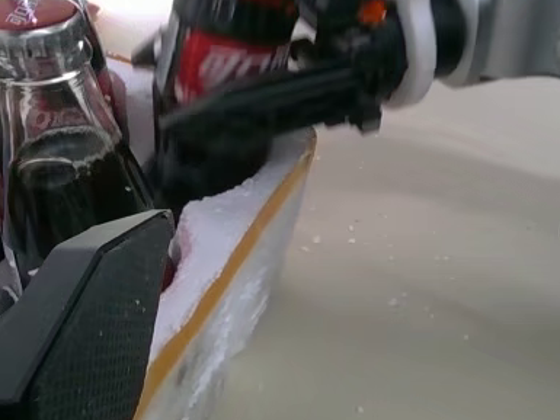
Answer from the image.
Prompt: The spot at pixel x=323, y=269 from the spot at pixel x=476, y=159, distance (inches)? Answer in a sentence.
Response: The distance separating the spot at pixel x=323, y=269 and the spot at pixel x=476, y=159 is roughly 7 inches.

Prompt: Check: the spot at pixel x=82, y=122 nearer than 14 inches to camera? Answer yes or no.
Response: Yes.

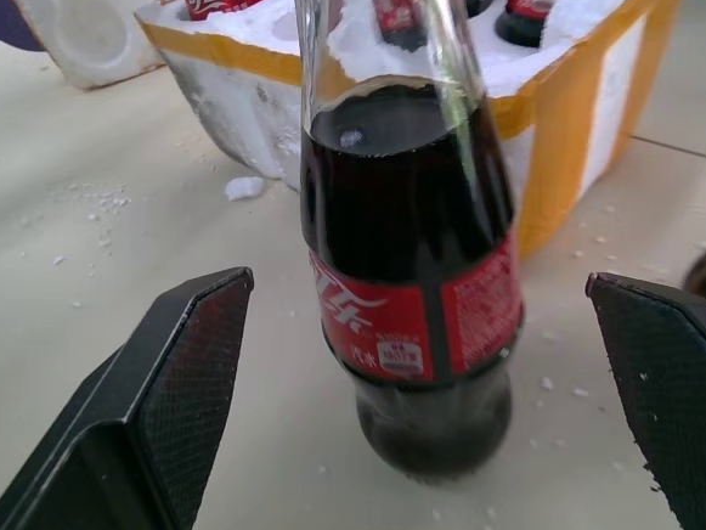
Prompt: The spot at pixel x=638, y=286 from the crate near x=239, y=57, distance (inches)? Answer in a sentence.
Response: The distance separating the spot at pixel x=638, y=286 and the crate near x=239, y=57 is roughly 8 inches.

Prompt: Check: the crate near x=239, y=57 nearer than 21 inches to camera? Answer yes or no.
Response: Yes.

